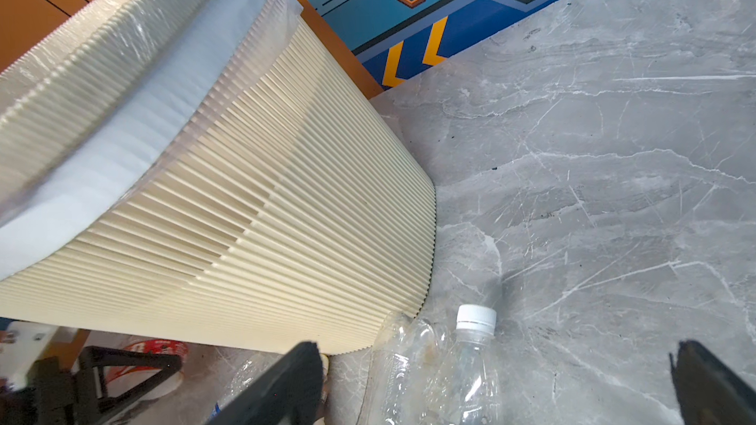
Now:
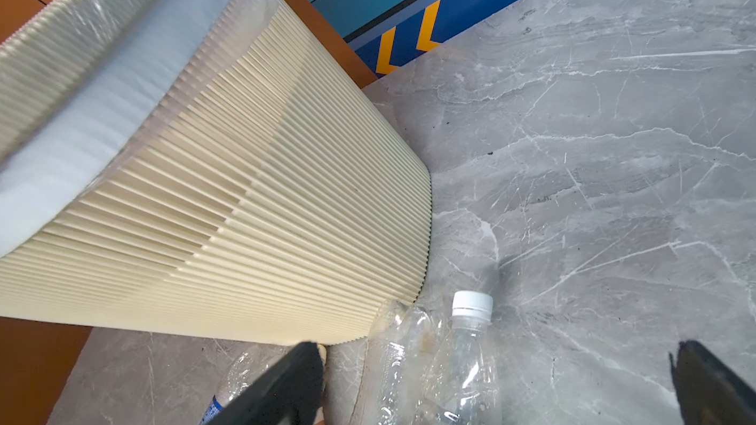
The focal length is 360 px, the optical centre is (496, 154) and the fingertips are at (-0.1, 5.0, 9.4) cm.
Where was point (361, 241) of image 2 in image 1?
[368, 252]
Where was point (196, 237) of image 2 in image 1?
[215, 247]
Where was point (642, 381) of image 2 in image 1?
[642, 398]
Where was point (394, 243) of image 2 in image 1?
[399, 255]
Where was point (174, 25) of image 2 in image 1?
[205, 45]
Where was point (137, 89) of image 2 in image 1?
[171, 106]
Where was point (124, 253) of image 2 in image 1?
[148, 262]
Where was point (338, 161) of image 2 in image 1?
[349, 174]
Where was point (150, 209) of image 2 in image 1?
[175, 219]
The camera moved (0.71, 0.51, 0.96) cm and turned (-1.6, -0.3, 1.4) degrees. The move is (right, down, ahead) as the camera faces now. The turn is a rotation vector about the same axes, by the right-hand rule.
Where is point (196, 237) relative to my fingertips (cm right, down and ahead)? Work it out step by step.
Match in image 1: (215, 247)
Lens distortion: small
With the camera's turn undone = (215, 247) rotated by (1.6, 0.3, -1.4) degrees = (222, 243)
Parallax in x = 222 - 196 = 26 px
Pixels from centre = 222 - 496 = -274 px
Depth = (focal length * move right - pixels from centre * move ahead) / parallax = (360 * 0.71 - (-274) * 0.96) / 26 = (255.6 - (-263.04)) / 26 = 518.64 / 26 = 19.9 cm
Right of the camera ≈ -16.6 cm
Down from the camera ≈ 4.3 cm
From the fingertips = (right, down, depth) - fingertips = (-16.6, 4.3, 19.9) - (-0.1, 5.0, 9.4) = (-16.5, -0.7, 10.5) cm
If I closed now, would that point be between the fingertips? no
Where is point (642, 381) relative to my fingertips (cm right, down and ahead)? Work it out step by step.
Match in image 1: (642, 398)
Lens distortion: small
With the camera's turn undone = (642, 398) rotated by (1.6, 0.3, -1.4) degrees = (647, 381)
Parallax in x = 647 - 642 = 5 px, too small to triangulate
Estimated depth ≈ 24.8 cm
Right of the camera ≈ 10.1 cm
Down from the camera ≈ 14.7 cm
From the fingertips = (right, down, depth) - fingertips = (10.1, 14.7, 24.8) - (-0.1, 5.0, 9.4) = (10.2, 9.7, 15.4) cm
If I closed now, would that point be between the fingertips? no
